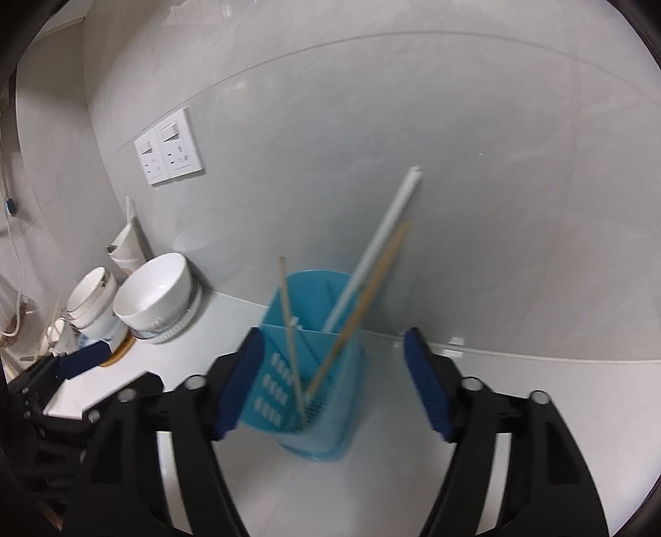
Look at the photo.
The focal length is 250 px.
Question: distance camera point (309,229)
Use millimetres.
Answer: Depth: 270 millimetres.

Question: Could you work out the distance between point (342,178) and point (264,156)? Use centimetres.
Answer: About 8.6 centimetres.

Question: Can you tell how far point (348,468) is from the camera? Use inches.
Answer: Roughly 8.1 inches from the viewpoint.

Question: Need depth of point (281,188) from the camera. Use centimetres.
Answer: Approximately 25.0 centimetres.

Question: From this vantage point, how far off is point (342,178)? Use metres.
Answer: It's roughly 0.218 metres from the lens.

